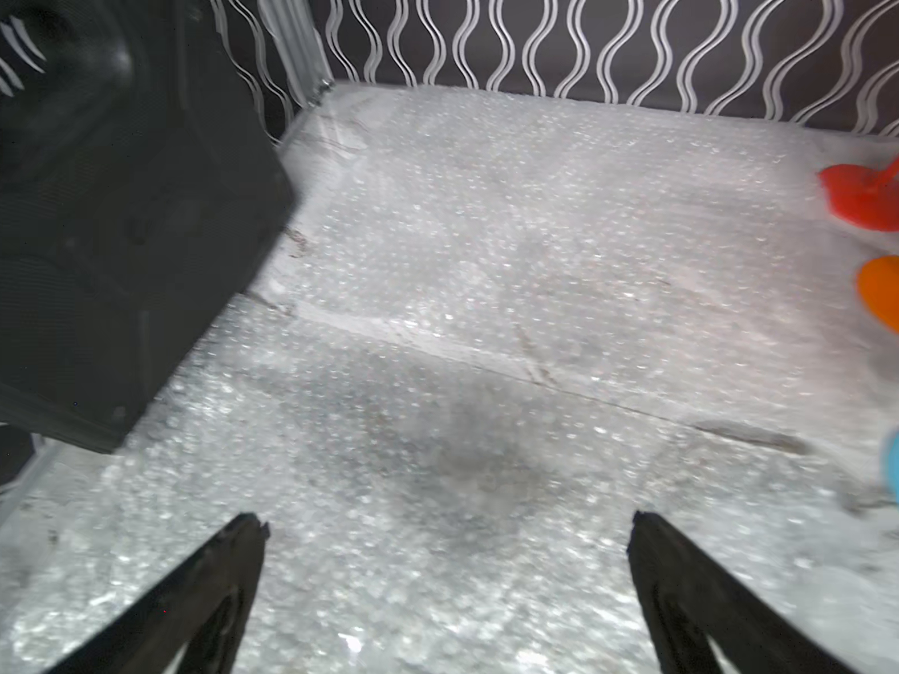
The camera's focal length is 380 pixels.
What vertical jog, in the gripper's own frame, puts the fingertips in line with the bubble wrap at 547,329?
down by 3.9 cm

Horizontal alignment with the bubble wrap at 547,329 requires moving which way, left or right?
right

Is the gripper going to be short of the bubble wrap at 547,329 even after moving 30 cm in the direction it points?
no

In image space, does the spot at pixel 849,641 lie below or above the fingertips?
below

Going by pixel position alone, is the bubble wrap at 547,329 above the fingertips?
yes

